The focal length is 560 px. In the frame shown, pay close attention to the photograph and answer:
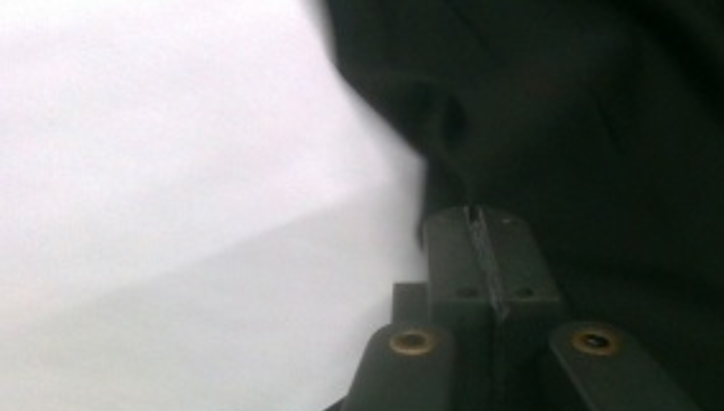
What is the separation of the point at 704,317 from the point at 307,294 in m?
0.091

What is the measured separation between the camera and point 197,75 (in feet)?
0.438

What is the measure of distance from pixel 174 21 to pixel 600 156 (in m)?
0.111

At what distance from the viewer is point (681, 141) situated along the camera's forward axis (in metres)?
0.155

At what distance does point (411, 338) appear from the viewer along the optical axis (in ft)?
0.235

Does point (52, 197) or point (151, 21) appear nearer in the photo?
point (52, 197)

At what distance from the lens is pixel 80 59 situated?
0.425 ft

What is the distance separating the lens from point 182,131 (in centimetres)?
12.7

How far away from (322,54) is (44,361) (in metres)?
0.089

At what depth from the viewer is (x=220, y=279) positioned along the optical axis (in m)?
0.115

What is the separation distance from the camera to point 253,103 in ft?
0.438

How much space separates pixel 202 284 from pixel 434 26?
8.8 centimetres

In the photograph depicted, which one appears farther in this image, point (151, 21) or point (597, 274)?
point (151, 21)

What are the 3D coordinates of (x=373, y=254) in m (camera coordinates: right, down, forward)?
(0.003, 0.011, 0.123)

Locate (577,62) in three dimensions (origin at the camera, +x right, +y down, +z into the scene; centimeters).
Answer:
(6.0, -4.0, 14.9)

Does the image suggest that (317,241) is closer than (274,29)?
Yes

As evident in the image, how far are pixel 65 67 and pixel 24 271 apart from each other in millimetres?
46

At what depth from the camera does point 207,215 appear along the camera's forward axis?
120mm

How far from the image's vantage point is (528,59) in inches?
5.75

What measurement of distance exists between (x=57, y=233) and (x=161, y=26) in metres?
0.055

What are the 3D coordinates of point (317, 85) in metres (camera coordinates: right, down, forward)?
(-0.011, -0.029, 0.139)
